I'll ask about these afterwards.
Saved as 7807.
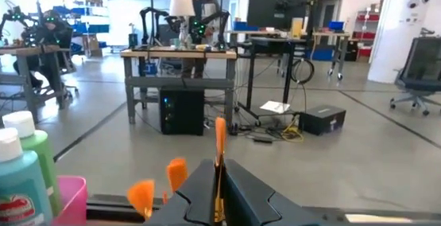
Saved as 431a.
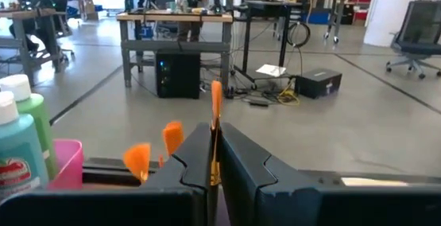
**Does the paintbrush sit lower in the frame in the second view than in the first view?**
no

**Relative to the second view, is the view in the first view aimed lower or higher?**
higher

